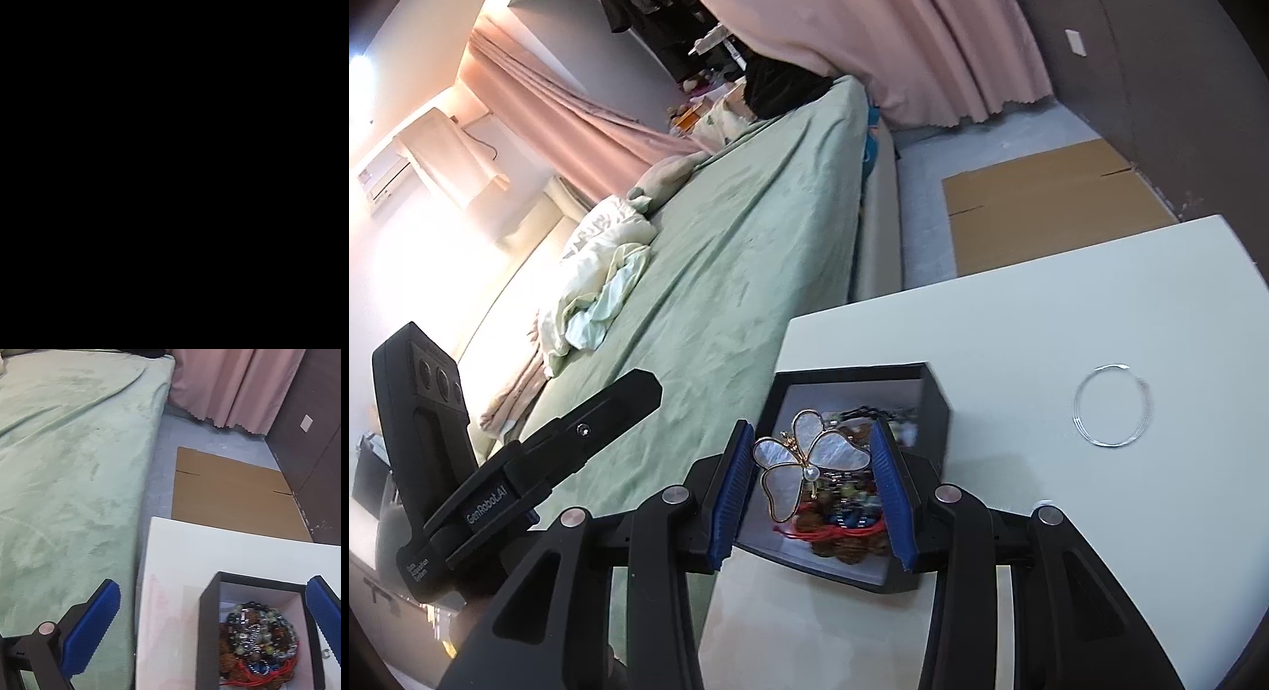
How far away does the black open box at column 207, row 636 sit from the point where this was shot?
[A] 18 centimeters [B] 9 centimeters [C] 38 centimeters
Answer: [A]
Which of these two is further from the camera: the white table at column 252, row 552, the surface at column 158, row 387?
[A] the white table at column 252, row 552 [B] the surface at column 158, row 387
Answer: [B]
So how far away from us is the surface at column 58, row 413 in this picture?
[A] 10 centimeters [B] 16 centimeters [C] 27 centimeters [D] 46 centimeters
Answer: [D]
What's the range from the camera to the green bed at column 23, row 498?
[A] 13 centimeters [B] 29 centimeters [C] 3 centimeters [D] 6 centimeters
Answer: [B]
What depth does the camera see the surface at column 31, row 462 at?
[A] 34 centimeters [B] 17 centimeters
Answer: [A]
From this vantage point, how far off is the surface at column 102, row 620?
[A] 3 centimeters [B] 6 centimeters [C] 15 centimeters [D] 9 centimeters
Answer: [D]
